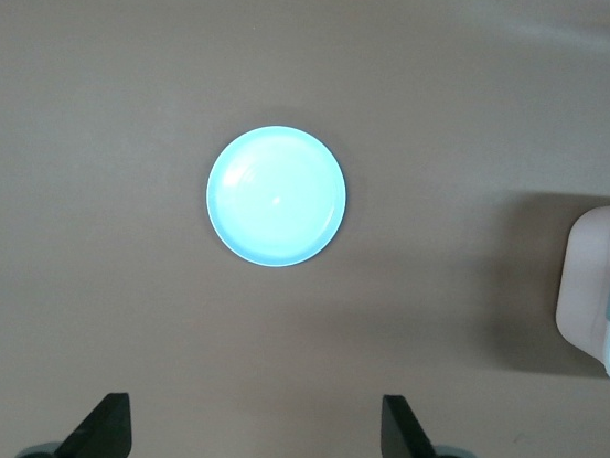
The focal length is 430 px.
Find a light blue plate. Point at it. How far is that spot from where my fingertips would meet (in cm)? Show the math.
Where the fingertips would meet: pixel (255, 419), depth ≈ 16.4 cm
Light blue plate: pixel (276, 195), depth ≈ 58.3 cm
Forward = object depth − fingertip depth = 58.3 − 16.4 = 41.9 cm
Right of the fingertips ≈ 0.2 cm
Down from the fingertips ≈ -14.6 cm
Straight-line distance = √(forward² + right² + down²) = √(41.9² + 0.2² + (-14.6)²) = 44.4 cm
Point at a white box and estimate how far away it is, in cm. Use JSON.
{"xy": [591, 278], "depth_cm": 51.5}
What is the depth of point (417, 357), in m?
0.62
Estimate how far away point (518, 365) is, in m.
0.62
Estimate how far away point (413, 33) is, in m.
0.56
